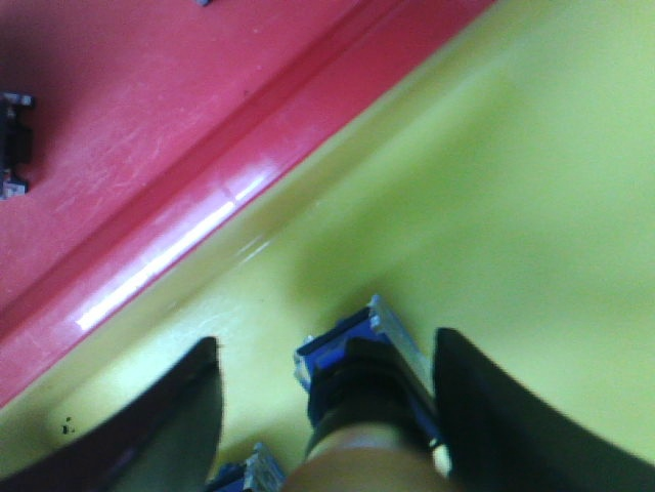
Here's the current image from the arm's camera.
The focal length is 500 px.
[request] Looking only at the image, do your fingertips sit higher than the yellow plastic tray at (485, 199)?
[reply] no
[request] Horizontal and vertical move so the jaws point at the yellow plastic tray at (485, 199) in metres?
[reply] right 0.047; up 0.026
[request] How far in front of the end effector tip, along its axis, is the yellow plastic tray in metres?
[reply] 0.053
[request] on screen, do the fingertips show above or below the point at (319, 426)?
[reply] above
